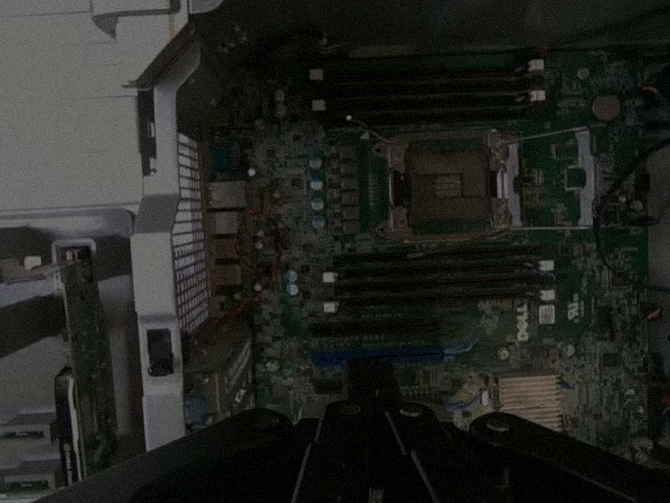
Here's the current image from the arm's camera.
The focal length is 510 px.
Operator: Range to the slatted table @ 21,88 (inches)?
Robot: Roughly 14in.
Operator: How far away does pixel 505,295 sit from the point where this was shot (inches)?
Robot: Roughly 14in.
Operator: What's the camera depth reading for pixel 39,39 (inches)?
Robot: Roughly 14in.
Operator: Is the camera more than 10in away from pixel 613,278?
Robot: Yes.
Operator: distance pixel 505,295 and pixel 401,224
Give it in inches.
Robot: Roughly 4in.
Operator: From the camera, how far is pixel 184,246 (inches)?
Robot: Roughly 10in.
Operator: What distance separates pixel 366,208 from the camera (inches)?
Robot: Roughly 14in.
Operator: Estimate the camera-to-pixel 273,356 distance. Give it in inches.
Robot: Roughly 15in.
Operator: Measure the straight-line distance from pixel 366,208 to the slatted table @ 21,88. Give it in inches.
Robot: Roughly 11in.
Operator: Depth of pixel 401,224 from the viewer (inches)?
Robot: Roughly 14in.
